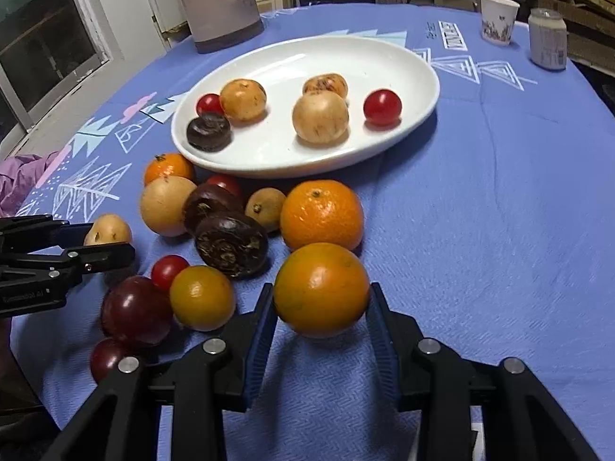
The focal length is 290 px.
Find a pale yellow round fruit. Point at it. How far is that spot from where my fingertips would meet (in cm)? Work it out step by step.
Where the fingertips would meet: pixel (322, 300), depth ~ 12.9 cm
Pale yellow round fruit: pixel (320, 113), depth ~ 20.2 cm
Ahead = object depth - fingertip depth = 20.2 - 12.9 = 7.3 cm
Right of the fingertips ~ -0.1 cm
Down from the fingertips ~ -11.5 cm
Distance = sqrt(ahead**2 + right**2 + down**2) = sqrt(7.3**2 + (-0.1)**2 + (-11.5)**2) = 13.6 cm
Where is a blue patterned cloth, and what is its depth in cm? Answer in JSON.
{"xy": [517, 223], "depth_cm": 16.1}
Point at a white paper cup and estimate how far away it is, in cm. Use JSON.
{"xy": [499, 10], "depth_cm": 30.5}
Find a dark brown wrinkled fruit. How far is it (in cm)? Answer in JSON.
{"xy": [231, 242], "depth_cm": 15.1}
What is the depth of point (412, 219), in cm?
17.8
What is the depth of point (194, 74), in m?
0.417
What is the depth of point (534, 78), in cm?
27.8
